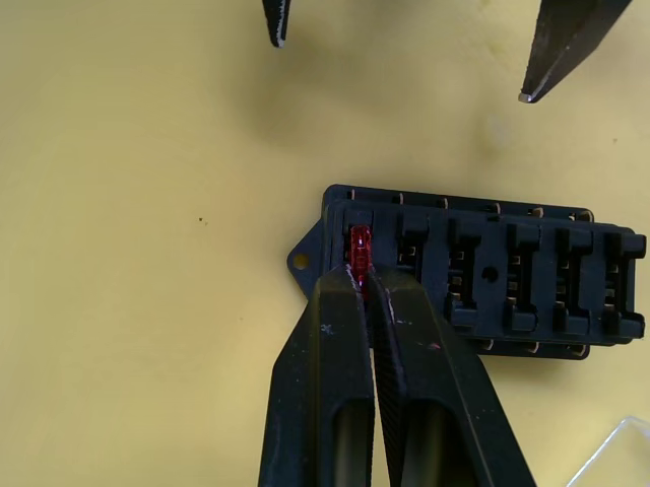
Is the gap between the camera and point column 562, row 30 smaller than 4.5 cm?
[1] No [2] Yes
1
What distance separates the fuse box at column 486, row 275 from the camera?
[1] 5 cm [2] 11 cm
2
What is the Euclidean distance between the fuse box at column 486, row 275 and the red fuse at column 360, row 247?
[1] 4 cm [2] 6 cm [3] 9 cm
1
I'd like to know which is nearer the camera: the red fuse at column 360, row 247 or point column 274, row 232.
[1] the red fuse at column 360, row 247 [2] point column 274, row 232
1
